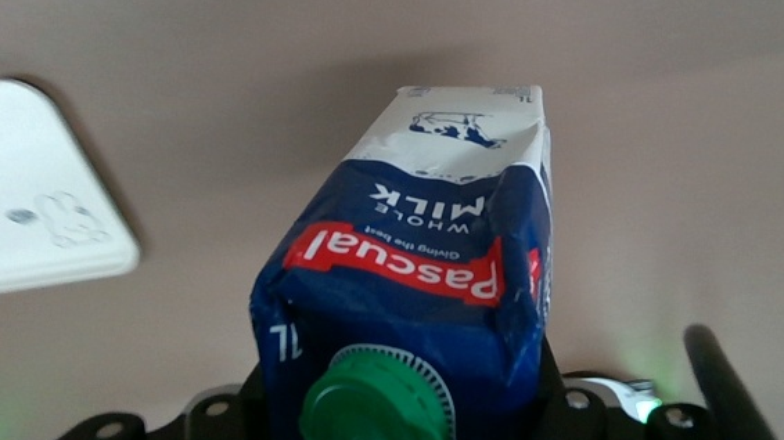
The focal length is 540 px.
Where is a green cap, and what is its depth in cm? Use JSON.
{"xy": [374, 425], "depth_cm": 9.8}
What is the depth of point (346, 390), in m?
0.097
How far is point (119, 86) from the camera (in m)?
0.461
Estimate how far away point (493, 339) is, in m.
0.101
